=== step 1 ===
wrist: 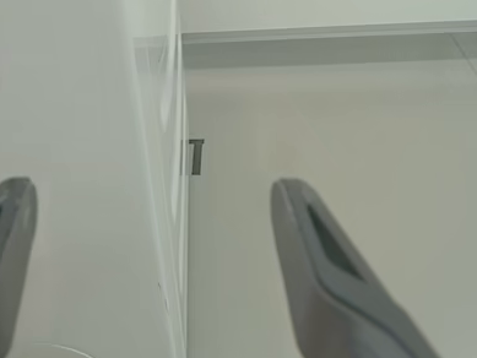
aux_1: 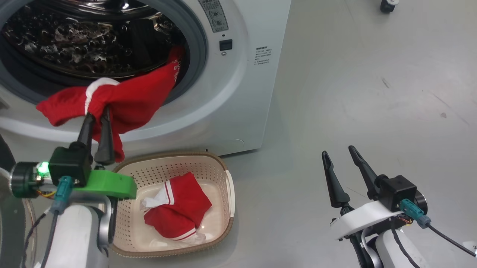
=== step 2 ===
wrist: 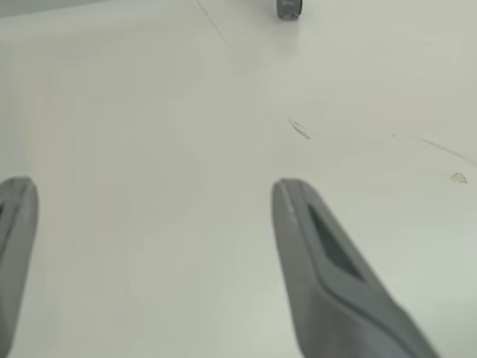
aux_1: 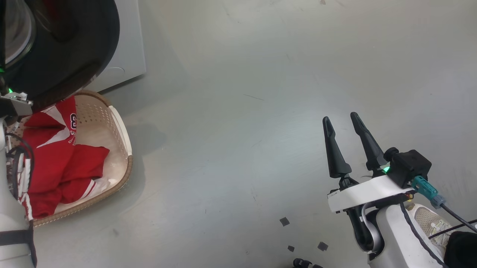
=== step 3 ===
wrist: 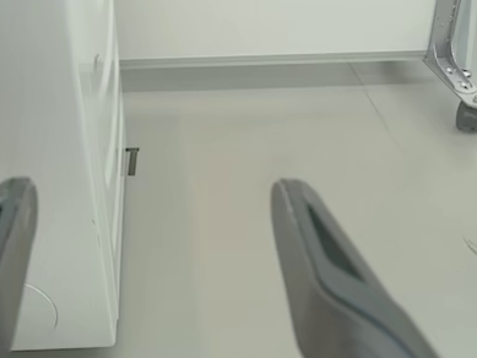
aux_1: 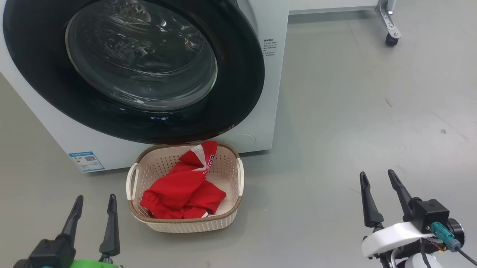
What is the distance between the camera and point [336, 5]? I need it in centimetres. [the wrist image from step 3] 106.1
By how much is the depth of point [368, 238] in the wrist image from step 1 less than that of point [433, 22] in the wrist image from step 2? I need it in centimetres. 31.2
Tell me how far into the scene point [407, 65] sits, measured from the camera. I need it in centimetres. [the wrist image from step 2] 92.8
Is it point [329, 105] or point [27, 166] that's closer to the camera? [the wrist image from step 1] point [27, 166]
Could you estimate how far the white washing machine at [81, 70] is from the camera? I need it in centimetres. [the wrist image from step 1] 28.4
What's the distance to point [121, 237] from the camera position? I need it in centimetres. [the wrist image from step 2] 65.4
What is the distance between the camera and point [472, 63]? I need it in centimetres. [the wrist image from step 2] 93.7
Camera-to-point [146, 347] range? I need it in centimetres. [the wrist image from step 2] 55.6
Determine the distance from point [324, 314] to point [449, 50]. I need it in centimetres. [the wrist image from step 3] 113.7
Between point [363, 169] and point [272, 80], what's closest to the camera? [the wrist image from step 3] point [363, 169]
